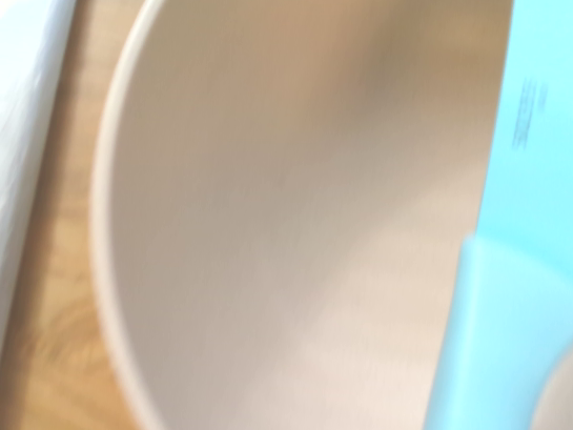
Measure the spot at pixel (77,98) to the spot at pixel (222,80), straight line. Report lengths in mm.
About 90 millimeters
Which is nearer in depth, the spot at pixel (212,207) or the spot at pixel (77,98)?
The spot at pixel (212,207)
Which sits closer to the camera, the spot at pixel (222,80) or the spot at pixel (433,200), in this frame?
The spot at pixel (222,80)
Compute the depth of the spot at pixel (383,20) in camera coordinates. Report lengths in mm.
About 232 millimeters
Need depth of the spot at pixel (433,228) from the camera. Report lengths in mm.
About 256 millimeters
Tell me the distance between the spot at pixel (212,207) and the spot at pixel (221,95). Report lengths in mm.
About 38 millimeters
